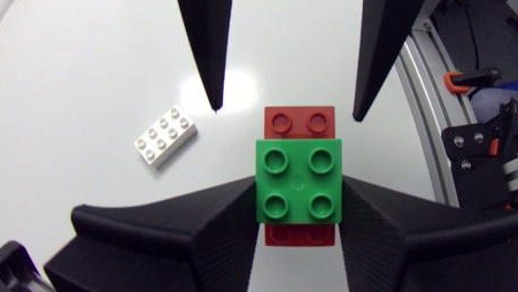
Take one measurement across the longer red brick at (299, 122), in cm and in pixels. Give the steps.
Real size ≈ 3.3 cm
Edge pixels: (263, 122), (334, 122)
Apparent size = 334 − 263 = 71 px
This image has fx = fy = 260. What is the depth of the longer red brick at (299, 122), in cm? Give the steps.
Distance = focal length × real size ÷ apparent size = 260 × 3.3 ÷ 71 = 12.1 cm
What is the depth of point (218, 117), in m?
0.28
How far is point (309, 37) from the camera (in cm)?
34.8
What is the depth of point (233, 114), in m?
0.28
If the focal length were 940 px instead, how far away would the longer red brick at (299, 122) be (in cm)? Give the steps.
Distance = focal length × real size ÷ apparent size = 940 × 3.3 ÷ 71 = 43.7 cm
